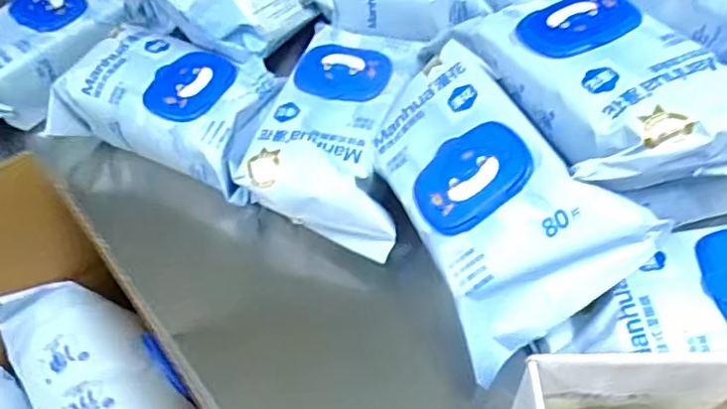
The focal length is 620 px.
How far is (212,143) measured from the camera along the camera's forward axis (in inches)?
19.85

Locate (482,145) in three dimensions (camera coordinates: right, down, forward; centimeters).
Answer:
(8.0, -4.0, 41.6)

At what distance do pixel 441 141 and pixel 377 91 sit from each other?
0.098 m

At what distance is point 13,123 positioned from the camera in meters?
0.600

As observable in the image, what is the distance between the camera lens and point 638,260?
380mm

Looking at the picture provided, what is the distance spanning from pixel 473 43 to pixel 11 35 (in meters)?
0.442

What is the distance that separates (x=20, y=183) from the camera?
0.325m

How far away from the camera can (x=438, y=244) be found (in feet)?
1.356

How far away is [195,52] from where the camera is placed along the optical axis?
1.824ft

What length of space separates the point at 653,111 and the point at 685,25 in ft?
0.311

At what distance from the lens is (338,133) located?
0.493 meters

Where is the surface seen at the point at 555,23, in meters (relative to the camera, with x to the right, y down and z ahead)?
(0.137, -0.129, 0.440)

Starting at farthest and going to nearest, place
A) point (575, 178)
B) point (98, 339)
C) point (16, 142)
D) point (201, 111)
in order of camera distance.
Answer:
point (16, 142) → point (201, 111) → point (575, 178) → point (98, 339)

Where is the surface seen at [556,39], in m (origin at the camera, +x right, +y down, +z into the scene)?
(0.135, -0.115, 0.432)

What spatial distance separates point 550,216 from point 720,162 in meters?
0.111

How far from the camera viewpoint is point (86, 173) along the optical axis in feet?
2.088

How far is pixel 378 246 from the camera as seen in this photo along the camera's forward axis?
1.528 feet

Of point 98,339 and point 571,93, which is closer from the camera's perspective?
point 98,339

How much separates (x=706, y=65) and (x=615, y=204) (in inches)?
4.45

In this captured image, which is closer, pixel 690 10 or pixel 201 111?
pixel 690 10

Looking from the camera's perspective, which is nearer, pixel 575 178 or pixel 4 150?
pixel 575 178

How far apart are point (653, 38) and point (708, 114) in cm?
7.8

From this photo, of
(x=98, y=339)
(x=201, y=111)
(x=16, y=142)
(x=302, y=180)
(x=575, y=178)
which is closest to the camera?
(x=98, y=339)
